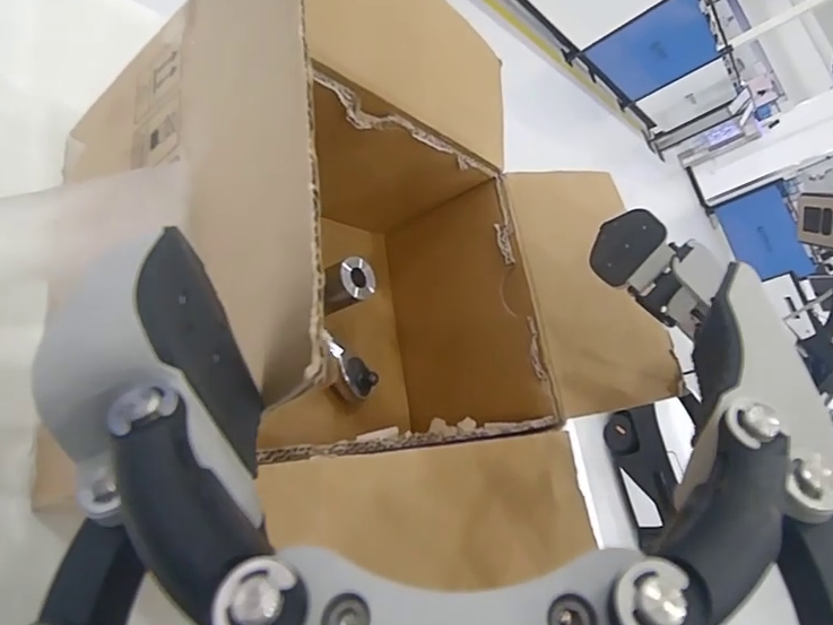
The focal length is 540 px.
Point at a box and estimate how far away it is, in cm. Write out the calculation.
Pixel: (329, 105)
Endpoints: (159, 32), (589, 529)
Size in pixels = √((589 - 159)² + (529 - 32)²) = 657 px
True size ≈ 43.1 cm
Distance from the camera = focal length · true size / size in pixels = 540 · 43.1 / 657 = 35.4 cm
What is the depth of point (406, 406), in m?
0.528
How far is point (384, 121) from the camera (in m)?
0.400
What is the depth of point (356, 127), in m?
0.401
